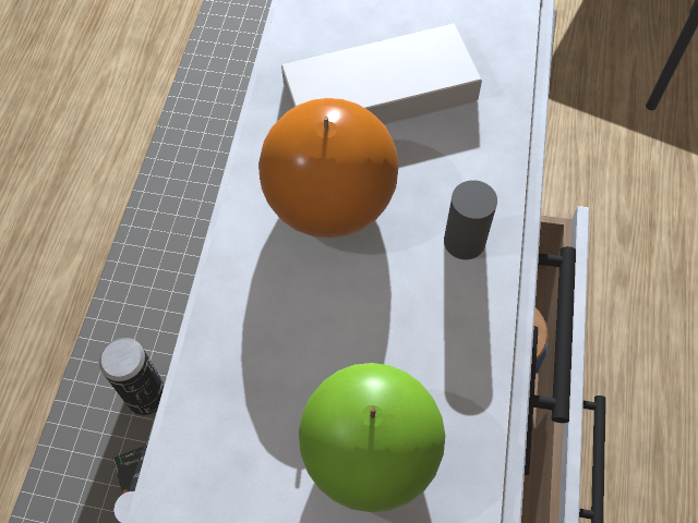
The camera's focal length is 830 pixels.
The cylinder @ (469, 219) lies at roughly 0.467 m from the camera.
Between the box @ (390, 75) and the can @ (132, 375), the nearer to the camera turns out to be the box.
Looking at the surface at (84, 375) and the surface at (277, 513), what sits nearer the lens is the surface at (277, 513).
